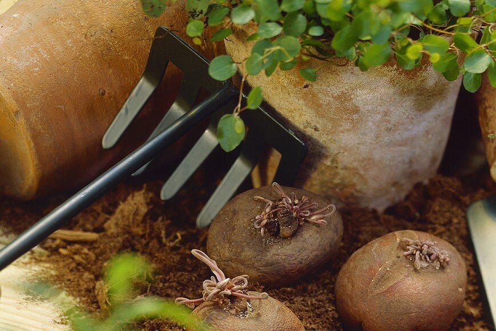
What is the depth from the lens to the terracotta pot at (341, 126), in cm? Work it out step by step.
Opposite edges: (248, 82), (461, 82)
Real size across the line of sight ≈ 11.4 cm
Size in the image = 461 − 248 = 213 px
Focal length ≈ 1670 px
Distance = focal length × real size ÷ size in the image = 1670 × 11.4 ÷ 213 = 89.4 cm
